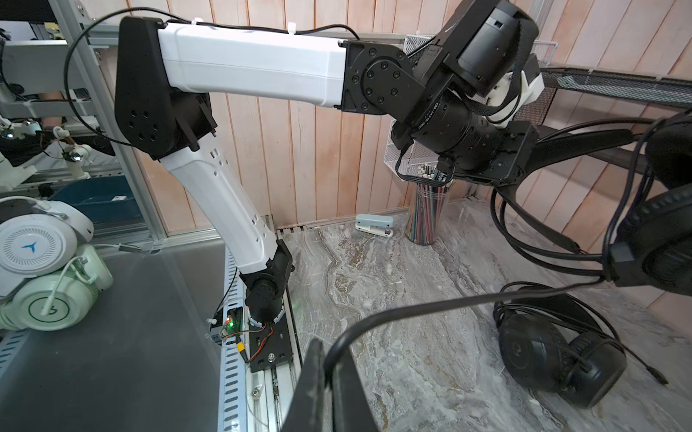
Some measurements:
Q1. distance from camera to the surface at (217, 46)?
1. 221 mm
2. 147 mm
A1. 1

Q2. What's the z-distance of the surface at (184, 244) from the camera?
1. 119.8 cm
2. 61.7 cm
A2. 2

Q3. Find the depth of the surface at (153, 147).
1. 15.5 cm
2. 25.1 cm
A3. 2

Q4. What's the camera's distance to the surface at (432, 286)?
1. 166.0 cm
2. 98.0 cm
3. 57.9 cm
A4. 3

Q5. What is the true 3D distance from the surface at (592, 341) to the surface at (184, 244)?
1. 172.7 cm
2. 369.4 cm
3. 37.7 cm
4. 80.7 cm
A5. 4

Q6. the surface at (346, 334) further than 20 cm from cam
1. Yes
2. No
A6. 2

